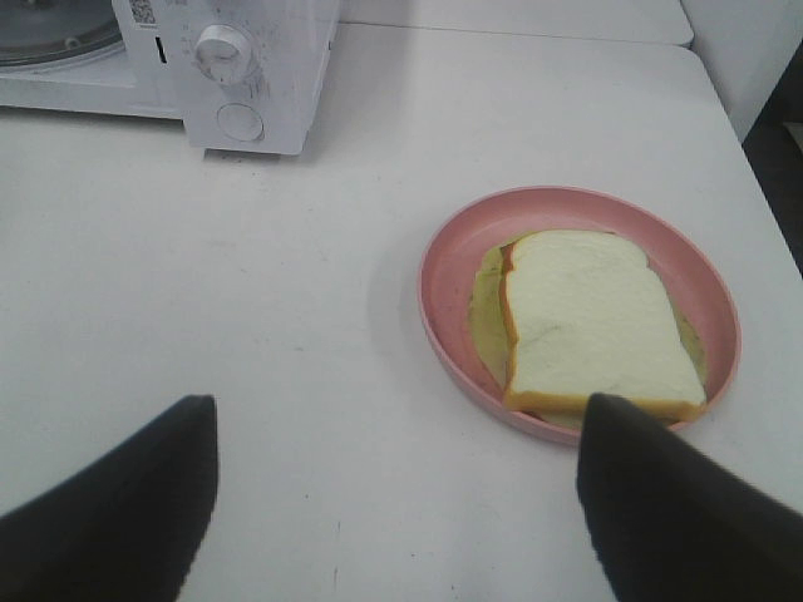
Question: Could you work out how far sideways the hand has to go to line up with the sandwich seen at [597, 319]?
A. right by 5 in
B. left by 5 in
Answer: A. right by 5 in

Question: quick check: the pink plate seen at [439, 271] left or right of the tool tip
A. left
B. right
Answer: B. right

